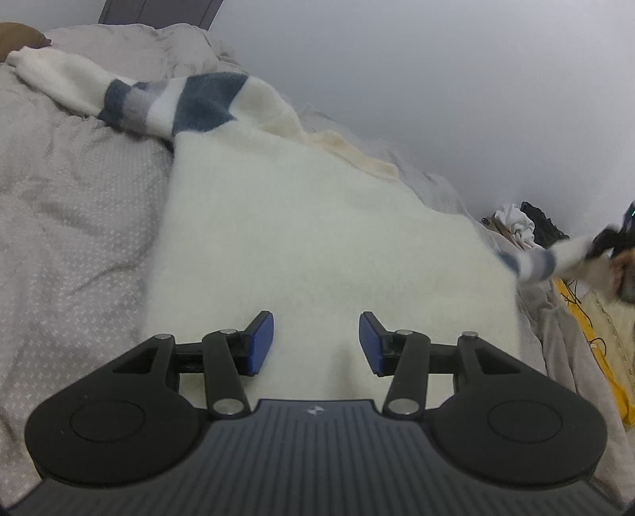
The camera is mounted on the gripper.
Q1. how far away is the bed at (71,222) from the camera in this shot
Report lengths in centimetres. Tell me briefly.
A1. The distance between the lens and the bed at (71,222) is 19.7 cm.

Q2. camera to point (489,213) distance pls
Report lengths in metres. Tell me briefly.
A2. Point (489,213) is at a depth of 1.238 m.

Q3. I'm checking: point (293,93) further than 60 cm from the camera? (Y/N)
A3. Y

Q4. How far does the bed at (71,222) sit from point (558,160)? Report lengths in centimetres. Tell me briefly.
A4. The distance separating point (558,160) and the bed at (71,222) is roughly 164.2 cm.

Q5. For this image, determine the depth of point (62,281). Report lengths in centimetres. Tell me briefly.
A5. Point (62,281) sits 15.9 cm from the camera.

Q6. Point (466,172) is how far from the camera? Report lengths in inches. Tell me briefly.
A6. From where the picture was taken, point (466,172) is about 47.3 in away.

